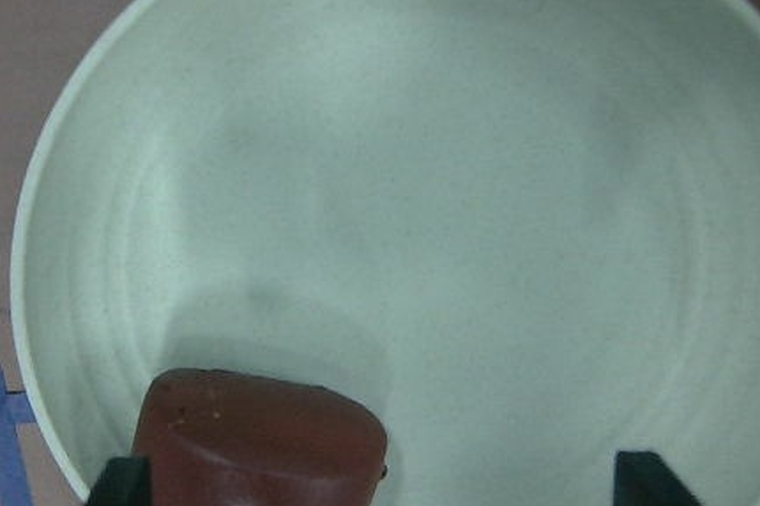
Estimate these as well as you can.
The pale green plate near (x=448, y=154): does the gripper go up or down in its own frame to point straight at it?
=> up
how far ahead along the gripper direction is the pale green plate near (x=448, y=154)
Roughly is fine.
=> 5 centimetres
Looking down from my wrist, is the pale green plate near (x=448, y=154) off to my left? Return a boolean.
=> false
